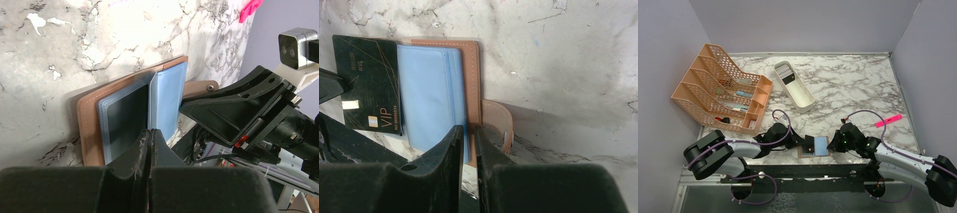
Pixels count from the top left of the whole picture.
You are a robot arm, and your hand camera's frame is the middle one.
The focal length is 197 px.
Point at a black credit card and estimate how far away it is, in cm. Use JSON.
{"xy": [370, 81], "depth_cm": 17.0}
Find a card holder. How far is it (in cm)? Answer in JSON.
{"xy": [472, 76], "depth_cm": 13.3}
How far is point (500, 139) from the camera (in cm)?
14.4
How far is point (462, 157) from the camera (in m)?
0.14
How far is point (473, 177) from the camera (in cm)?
18.0
